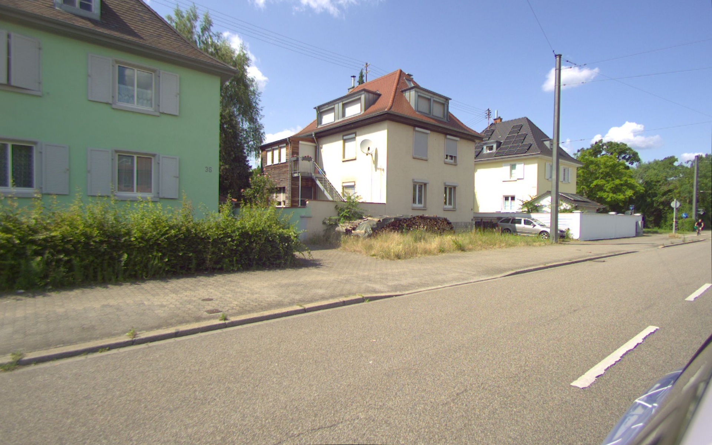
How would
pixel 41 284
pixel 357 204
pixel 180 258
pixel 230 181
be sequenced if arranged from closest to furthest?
pixel 41 284
pixel 180 258
pixel 357 204
pixel 230 181

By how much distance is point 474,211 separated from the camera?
31385 millimetres

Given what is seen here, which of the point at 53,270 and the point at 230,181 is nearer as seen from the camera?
the point at 53,270

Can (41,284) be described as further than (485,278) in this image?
No

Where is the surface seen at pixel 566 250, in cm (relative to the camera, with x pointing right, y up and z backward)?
(983, -140, -1685)

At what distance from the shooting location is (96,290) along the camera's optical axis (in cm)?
667

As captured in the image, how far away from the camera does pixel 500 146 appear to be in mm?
36984

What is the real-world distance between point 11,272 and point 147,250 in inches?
87.1

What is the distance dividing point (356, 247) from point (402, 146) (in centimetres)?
921

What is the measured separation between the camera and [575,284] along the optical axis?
8664 mm

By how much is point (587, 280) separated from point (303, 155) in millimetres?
18347

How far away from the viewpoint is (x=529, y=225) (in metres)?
25.1

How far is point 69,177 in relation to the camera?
1169cm

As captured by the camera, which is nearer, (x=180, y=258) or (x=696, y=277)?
(x=180, y=258)

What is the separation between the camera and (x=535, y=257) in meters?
13.6

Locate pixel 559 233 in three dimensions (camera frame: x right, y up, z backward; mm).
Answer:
(13451, -933, -23776)

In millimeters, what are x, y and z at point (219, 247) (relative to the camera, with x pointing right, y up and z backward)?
(-3289, -706, -9208)

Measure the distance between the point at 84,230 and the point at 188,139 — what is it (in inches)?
287

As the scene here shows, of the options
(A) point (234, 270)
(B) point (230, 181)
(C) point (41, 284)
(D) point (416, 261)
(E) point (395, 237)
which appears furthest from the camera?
(B) point (230, 181)

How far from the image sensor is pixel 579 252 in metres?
15.8

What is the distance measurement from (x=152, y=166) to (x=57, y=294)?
7.96 metres

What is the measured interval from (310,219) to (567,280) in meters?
11.3

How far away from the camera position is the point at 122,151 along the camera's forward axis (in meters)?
12.7
